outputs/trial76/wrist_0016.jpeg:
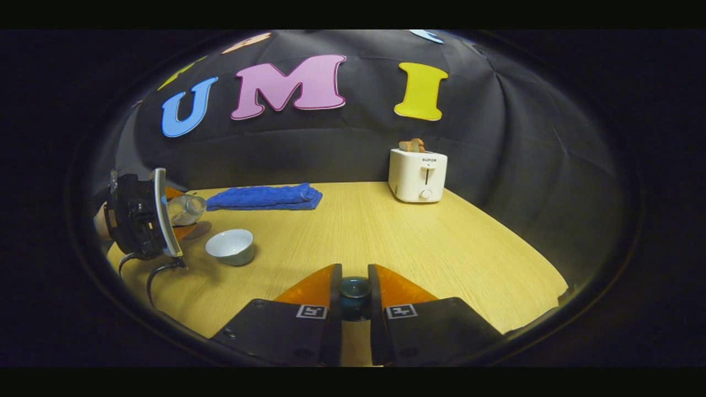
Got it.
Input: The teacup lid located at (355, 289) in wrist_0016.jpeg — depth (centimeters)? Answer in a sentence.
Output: I'd estimate 11.2 cm.
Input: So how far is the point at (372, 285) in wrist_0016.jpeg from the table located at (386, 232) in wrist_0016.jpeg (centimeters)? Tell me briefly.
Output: 25.0 cm
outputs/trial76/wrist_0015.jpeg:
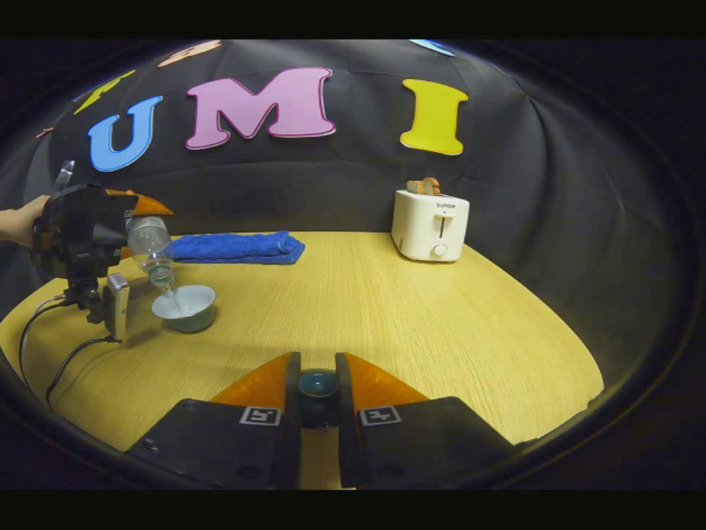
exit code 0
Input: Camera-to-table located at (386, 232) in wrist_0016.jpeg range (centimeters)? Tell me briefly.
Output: 34.9 cm, roughly.
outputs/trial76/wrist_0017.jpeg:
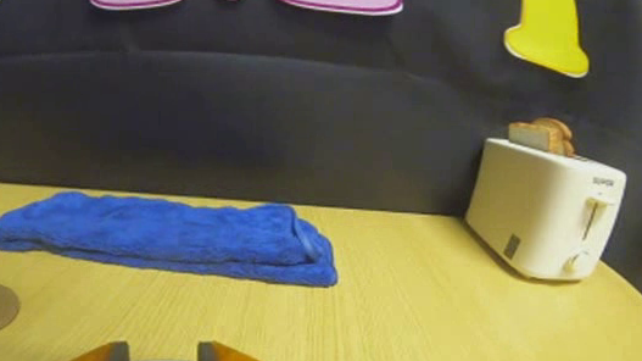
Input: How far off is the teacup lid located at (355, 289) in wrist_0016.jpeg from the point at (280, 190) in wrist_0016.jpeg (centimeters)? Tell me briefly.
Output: roughly 47.2 cm
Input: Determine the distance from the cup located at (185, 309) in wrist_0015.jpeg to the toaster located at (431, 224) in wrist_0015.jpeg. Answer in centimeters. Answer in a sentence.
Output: That's roughly 44.2 cm.
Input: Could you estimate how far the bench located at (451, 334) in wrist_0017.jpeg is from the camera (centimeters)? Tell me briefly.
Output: Looks like 29.5 cm.
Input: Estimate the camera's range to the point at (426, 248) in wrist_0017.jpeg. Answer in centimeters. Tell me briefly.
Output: Roughly 48.0 cm from the viewpoint.
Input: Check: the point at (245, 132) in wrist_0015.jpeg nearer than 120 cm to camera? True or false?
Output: True.
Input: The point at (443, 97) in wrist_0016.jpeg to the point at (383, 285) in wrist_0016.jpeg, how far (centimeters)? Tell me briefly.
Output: Straight line: 66.8 cm.
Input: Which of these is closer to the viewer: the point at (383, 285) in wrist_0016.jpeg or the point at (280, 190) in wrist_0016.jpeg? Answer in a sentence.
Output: Pretty sure it's the point at (383, 285) in wrist_0016.jpeg.
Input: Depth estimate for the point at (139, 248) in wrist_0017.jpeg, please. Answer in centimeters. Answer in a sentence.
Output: The camera is 34.3 cm from the point at (139, 248) in wrist_0017.jpeg.
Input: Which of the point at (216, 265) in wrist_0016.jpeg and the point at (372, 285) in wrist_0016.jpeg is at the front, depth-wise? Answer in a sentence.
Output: It looks like the point at (372, 285) in wrist_0016.jpeg is nearer.
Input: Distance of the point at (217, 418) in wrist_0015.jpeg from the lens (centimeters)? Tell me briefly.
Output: 5.5 cm from the camera.
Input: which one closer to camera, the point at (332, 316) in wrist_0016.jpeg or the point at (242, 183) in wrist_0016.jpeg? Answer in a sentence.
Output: The point at (332, 316) in wrist_0016.jpeg is nearer the lens.
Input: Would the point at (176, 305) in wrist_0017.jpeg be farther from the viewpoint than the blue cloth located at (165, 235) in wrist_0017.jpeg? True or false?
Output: False.
